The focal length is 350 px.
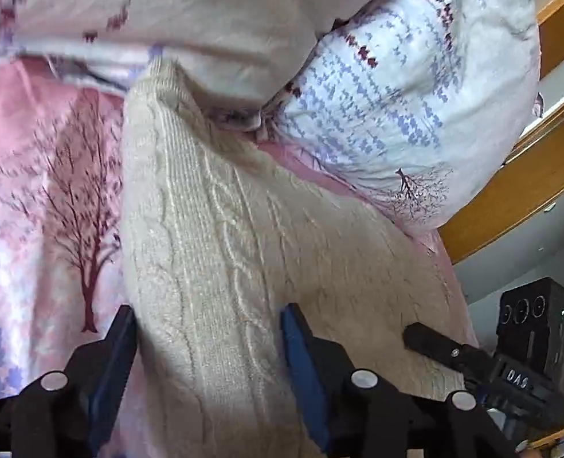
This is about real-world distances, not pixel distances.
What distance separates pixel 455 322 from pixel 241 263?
0.516m

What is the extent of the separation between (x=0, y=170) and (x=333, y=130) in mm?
246

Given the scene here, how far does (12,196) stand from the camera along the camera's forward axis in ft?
0.377

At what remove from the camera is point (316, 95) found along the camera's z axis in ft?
0.861

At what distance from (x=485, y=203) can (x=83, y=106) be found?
1.812 metres

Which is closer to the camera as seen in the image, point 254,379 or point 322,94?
point 254,379

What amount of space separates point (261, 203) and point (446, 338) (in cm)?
16.7

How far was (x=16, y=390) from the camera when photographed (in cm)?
8.5

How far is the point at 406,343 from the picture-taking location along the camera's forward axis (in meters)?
0.227

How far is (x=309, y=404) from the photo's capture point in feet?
0.286

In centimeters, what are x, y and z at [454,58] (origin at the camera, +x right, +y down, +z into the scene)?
(16.9, -15.4, 27.3)

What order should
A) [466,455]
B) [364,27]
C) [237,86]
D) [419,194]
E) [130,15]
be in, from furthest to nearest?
[419,194], [364,27], [237,86], [130,15], [466,455]

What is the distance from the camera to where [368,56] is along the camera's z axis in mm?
247

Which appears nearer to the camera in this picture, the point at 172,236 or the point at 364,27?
the point at 172,236

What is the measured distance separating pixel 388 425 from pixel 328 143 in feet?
0.866

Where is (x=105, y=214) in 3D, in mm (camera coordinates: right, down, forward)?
(-82, -7, 151)

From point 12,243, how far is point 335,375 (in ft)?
0.410

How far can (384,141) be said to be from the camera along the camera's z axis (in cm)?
31.0

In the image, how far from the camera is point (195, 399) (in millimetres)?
102

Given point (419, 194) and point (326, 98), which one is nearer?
point (326, 98)

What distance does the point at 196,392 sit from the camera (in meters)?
0.103

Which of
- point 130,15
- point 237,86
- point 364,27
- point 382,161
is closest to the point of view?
point 130,15

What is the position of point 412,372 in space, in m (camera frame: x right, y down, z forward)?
(0.096, 0.098, 0.221)
